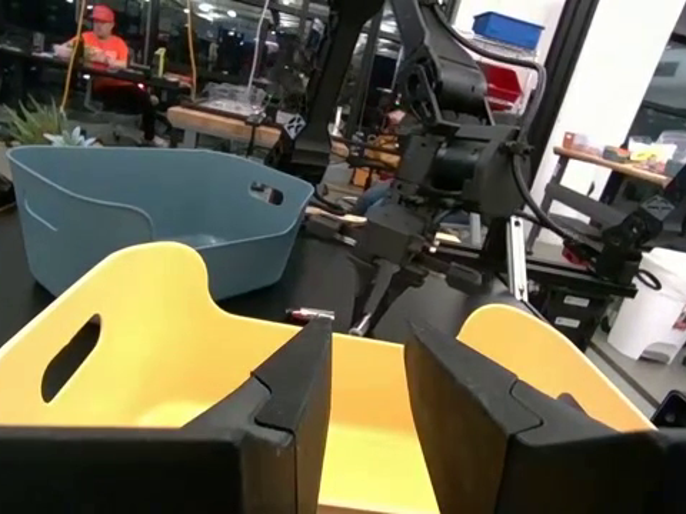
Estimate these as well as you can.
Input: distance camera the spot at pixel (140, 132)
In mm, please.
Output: about 3468 mm
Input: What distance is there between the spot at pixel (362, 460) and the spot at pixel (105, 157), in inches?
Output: about 16.3 in
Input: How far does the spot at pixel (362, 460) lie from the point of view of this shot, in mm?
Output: about 319 mm
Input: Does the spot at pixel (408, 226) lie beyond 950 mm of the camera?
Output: no
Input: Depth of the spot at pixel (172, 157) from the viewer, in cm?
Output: about 56.5 cm
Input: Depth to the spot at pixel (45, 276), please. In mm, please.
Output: about 416 mm
